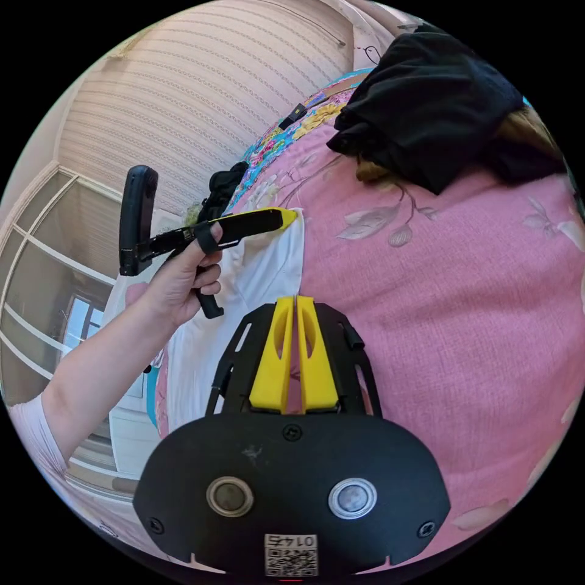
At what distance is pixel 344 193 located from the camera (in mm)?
142

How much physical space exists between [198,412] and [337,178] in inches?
14.51

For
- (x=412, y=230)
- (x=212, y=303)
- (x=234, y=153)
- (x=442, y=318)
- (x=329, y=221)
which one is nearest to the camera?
(x=442, y=318)

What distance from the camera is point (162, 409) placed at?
1.280 ft

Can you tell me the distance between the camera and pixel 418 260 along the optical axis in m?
0.081

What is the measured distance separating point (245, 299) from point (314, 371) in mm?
154

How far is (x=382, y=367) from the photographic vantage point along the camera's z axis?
7.8 cm

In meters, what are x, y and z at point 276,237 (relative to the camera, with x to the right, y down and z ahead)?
(-0.016, -0.072, 0.192)

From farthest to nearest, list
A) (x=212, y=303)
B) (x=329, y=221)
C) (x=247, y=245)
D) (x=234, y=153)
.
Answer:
(x=234, y=153) → (x=247, y=245) → (x=212, y=303) → (x=329, y=221)

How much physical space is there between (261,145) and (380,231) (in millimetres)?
878

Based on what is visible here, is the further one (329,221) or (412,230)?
(329,221)

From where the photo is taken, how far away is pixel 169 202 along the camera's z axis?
1214 mm

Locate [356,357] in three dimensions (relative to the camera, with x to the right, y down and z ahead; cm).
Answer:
(3.1, 2.7, 7.4)

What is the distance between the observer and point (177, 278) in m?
0.145

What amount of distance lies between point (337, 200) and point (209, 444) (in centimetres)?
19.0

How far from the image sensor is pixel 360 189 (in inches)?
5.11

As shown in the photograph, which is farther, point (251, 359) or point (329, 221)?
point (329, 221)

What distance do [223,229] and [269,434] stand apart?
6.57 inches

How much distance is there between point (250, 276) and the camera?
0.210 m

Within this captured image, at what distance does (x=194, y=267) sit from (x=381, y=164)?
0.191 meters

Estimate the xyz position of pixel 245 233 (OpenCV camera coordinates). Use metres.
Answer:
(-0.047, -0.068, 0.167)

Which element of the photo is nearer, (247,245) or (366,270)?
(366,270)

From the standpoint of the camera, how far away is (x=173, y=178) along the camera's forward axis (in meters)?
1.032
